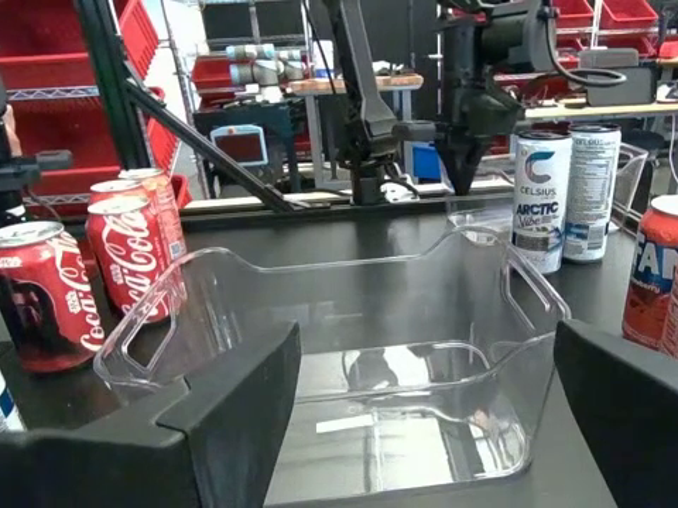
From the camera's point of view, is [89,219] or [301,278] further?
[89,219]

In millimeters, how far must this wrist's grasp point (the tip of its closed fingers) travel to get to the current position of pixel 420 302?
308

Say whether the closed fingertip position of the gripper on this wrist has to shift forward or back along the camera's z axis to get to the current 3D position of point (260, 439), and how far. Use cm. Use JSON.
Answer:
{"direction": "back", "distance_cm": 2.4}

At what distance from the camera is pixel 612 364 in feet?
0.259

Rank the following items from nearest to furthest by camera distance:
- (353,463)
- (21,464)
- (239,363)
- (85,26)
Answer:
1. (21,464)
2. (239,363)
3. (353,463)
4. (85,26)

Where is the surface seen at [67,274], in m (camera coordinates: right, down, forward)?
(-0.226, 0.017, 0.405)

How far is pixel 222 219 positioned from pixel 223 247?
4.57 inches

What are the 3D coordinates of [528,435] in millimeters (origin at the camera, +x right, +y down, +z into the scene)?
(127, 121, 292)

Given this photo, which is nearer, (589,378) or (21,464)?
(21,464)

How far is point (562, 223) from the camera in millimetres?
486

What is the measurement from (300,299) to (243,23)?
3.357 metres

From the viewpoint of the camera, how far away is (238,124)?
287.0 centimetres

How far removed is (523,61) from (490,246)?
24.9 cm

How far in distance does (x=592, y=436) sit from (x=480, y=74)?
1.684 ft

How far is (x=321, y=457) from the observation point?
11.91 inches

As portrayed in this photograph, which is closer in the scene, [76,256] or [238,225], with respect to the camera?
[76,256]

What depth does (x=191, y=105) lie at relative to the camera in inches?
122.94

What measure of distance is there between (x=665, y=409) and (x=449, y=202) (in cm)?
71.3

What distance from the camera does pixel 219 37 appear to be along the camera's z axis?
3.285m

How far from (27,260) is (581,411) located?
417 mm

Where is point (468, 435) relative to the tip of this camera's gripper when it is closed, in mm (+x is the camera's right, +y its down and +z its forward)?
(67, 105, 197)

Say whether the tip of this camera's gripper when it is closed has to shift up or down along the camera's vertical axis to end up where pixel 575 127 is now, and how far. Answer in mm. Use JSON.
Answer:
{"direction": "up", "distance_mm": 161}

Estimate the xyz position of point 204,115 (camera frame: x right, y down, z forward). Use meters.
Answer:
(-0.802, -0.837, 2.841)

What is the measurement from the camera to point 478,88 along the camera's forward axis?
0.519 m

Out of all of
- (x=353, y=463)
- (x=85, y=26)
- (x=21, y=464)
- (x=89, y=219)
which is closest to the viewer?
(x=21, y=464)

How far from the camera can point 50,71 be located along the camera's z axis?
1.109m

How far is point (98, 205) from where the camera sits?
1.494ft
